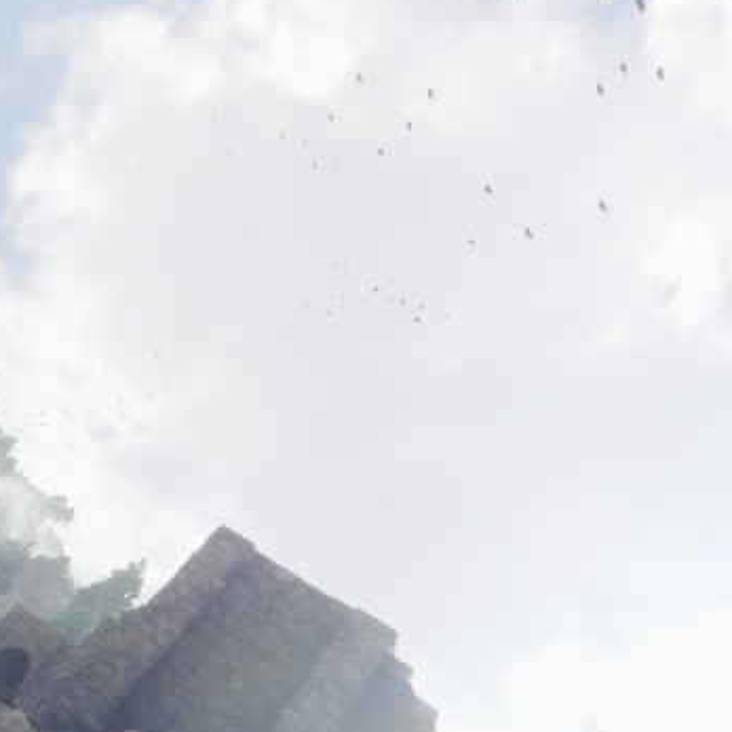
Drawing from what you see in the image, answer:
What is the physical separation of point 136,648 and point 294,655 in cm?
398

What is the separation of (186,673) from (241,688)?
145 centimetres

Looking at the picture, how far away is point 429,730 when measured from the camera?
52.1ft

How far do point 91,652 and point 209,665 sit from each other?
20.2 metres

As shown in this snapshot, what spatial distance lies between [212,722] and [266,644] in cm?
219

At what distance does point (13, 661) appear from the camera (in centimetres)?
3507

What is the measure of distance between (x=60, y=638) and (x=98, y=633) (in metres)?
2.54

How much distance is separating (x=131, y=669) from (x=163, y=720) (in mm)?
1459

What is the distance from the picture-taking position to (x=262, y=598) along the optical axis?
1818 centimetres

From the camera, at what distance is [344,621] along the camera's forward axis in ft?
57.2

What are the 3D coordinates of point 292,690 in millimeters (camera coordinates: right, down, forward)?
(-1824, 8015, 16396)

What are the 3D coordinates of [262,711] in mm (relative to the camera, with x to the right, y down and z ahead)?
(-2493, 8346, 16025)

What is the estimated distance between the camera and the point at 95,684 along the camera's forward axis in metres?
16.2

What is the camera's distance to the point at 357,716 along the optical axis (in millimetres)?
16058

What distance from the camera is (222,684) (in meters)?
16.5

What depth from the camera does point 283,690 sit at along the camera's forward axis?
16.4m

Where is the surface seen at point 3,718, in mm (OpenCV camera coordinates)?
(-7507, 7321, 13756)

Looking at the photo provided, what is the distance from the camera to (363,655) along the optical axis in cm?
1680
